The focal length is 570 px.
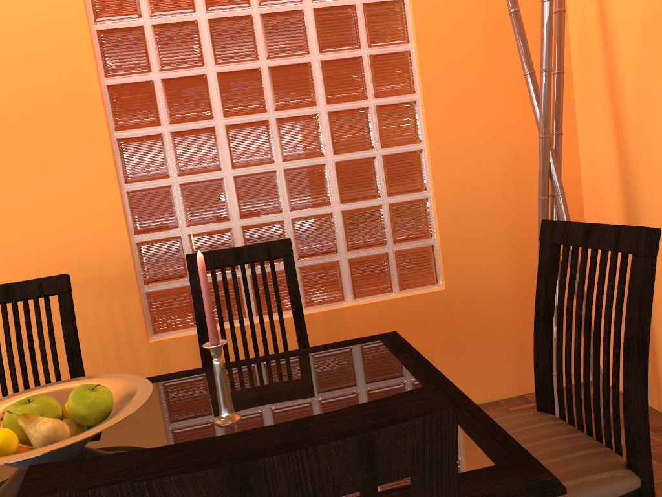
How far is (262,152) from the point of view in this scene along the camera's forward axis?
1995 mm

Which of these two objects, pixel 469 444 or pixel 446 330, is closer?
pixel 469 444

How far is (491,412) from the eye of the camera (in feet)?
6.98

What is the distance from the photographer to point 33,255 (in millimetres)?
1896

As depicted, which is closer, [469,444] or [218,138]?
[469,444]

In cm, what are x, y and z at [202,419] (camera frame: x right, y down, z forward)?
(-22, 29, 98)

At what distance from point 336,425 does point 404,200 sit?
1.76 metres

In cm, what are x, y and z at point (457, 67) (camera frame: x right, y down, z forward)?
(45, -65, 206)

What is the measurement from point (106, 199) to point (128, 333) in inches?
18.2

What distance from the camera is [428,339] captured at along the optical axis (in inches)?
84.7

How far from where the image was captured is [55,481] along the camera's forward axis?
1.15ft

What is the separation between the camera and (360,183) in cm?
206

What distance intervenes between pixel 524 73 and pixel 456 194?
48 centimetres

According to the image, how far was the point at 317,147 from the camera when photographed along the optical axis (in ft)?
6.64

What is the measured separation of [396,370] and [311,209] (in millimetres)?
1050

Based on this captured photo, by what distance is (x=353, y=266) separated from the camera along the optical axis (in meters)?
2.09

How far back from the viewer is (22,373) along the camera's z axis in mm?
1435

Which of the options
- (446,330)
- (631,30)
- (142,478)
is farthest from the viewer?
(446,330)

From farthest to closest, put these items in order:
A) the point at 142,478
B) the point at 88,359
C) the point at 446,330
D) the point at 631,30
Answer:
the point at 446,330
the point at 88,359
the point at 631,30
the point at 142,478

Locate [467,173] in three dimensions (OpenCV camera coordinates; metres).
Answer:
(0.50, -0.28, 2.11)

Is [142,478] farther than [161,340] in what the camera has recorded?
No

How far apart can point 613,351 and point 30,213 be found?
175 cm

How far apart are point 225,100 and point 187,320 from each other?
77cm
